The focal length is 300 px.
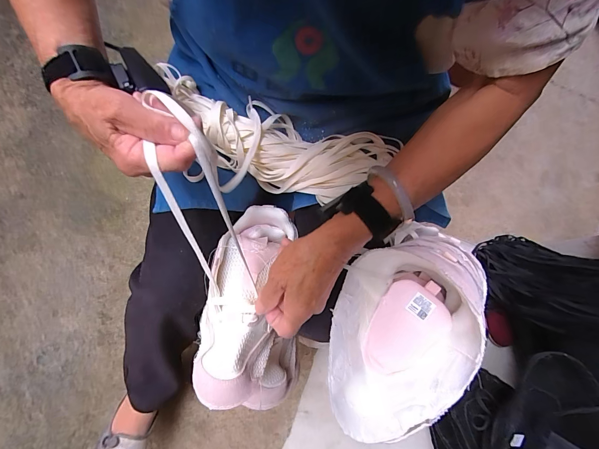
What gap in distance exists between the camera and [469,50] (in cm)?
24.4

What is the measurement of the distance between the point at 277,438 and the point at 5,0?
1467 mm

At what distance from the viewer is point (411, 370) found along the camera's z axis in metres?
0.336

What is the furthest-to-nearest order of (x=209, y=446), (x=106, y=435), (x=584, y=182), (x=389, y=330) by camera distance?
(x=584, y=182) → (x=209, y=446) → (x=106, y=435) → (x=389, y=330)

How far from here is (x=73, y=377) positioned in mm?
680

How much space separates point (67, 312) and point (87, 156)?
397mm

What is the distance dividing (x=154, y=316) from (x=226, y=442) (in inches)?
18.61

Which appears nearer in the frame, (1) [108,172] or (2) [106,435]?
(2) [106,435]

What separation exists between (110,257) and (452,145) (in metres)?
0.785

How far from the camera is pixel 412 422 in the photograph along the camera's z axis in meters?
0.299

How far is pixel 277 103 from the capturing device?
351 mm

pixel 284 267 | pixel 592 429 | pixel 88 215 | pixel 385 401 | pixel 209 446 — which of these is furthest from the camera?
pixel 88 215

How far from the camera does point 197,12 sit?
27.2cm

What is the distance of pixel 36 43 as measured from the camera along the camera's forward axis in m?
0.262

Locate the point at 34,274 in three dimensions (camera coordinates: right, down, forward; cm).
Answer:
(-64.4, 12.1, 72.6)

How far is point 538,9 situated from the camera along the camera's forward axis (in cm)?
19.5

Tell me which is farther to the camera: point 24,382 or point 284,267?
point 24,382

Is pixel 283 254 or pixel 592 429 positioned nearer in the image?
pixel 283 254

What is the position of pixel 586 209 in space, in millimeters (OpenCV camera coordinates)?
(790, -41, 821)

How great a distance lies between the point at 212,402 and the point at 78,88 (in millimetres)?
310

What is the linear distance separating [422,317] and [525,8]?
0.298m

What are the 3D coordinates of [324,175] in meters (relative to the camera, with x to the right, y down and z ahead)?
(0.030, -0.060, 0.365)

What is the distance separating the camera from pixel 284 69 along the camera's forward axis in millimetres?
303
